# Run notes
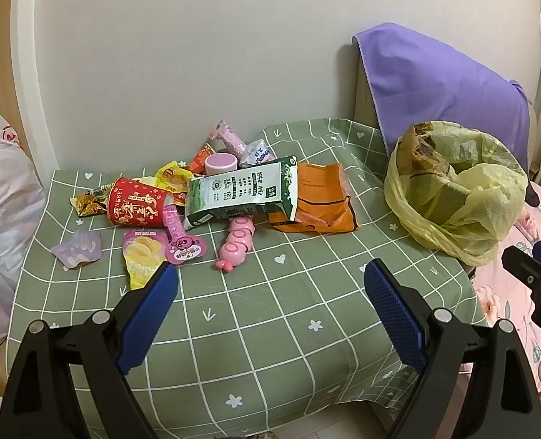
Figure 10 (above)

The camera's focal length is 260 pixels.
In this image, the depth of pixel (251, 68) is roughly 38.0cm.
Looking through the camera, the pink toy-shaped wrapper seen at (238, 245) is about 27.4cm away.
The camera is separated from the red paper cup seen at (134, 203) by 28.7cm.
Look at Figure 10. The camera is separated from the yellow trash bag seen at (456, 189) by 24.6cm.
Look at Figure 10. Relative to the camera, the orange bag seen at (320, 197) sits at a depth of 32.7cm.
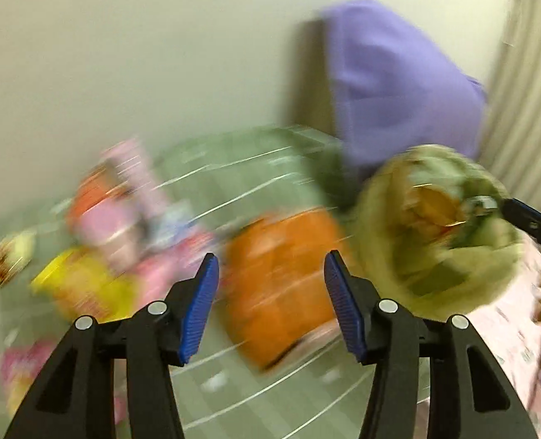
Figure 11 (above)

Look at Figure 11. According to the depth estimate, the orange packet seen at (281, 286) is 21.1cm from the camera.
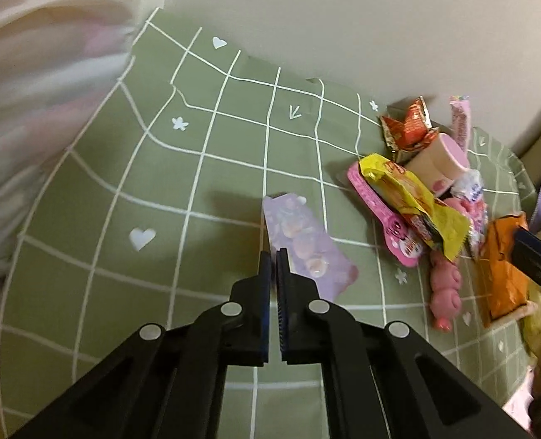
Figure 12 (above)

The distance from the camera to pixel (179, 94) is 17.4cm.
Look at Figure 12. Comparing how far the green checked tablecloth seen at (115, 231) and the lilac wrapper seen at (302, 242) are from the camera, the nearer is the green checked tablecloth.
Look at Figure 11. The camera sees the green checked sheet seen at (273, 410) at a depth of 15.7cm.
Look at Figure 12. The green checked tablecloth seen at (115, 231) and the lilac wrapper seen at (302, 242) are 11.2cm apart.
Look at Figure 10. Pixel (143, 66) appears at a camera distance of 31.5cm.
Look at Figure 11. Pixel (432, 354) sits 6.5cm from the camera.
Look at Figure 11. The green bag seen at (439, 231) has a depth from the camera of 20.9cm.
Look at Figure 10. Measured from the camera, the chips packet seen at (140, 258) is 25.8cm away.
